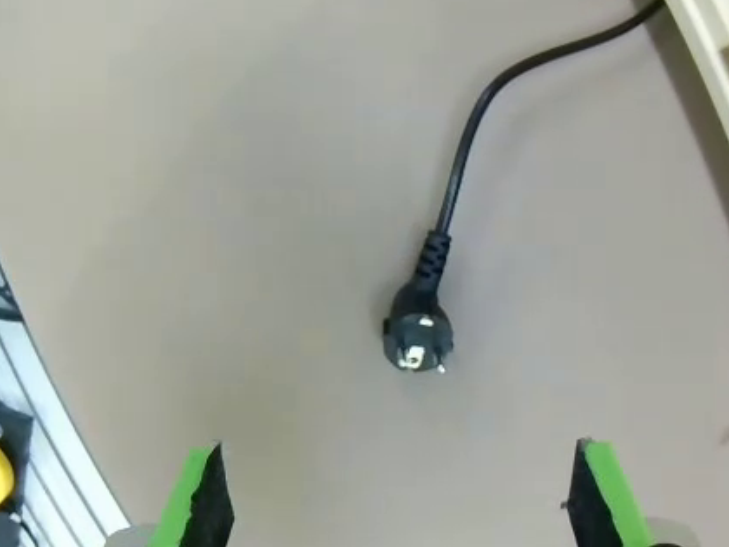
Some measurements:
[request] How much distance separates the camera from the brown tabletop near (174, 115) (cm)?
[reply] 32.7cm
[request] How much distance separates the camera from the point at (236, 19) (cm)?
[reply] 32.5cm
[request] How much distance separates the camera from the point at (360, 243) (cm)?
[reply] 33.5cm
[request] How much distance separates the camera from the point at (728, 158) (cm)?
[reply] 33.9cm
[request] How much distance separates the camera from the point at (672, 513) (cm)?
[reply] 35.3cm
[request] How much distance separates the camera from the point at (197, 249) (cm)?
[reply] 33.2cm
